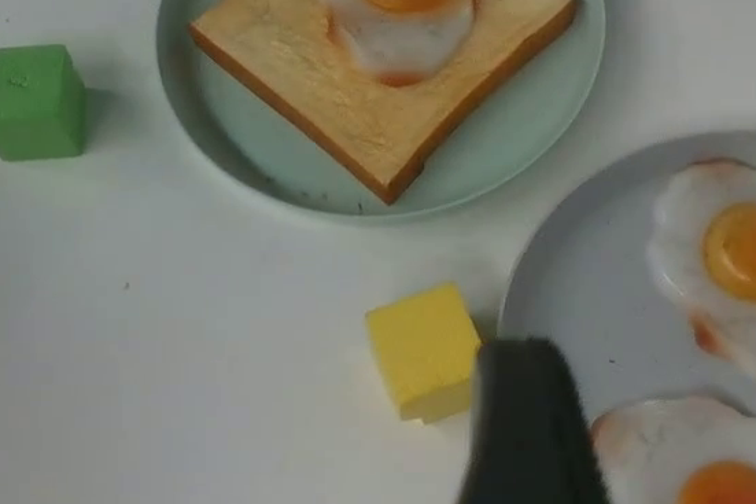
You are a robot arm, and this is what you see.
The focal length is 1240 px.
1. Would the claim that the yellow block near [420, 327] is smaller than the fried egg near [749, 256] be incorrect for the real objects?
no
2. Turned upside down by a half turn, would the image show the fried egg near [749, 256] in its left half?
yes
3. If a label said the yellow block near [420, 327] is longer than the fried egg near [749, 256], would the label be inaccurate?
yes
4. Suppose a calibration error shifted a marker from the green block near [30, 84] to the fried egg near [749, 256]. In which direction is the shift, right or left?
right
